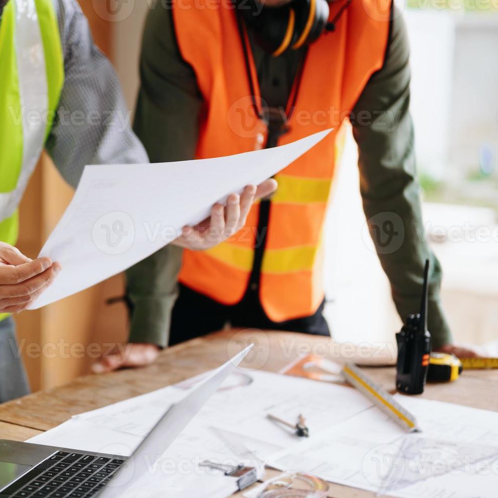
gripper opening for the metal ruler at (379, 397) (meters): 0.03
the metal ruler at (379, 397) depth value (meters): 1.94
